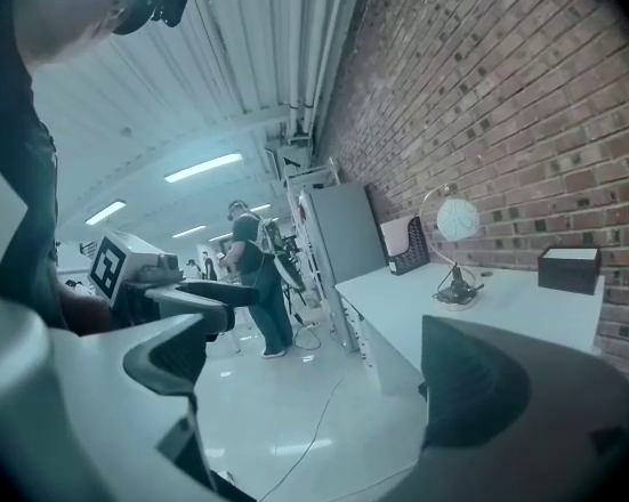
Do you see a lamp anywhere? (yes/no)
yes
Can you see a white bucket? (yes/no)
no
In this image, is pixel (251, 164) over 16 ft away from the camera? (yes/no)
no
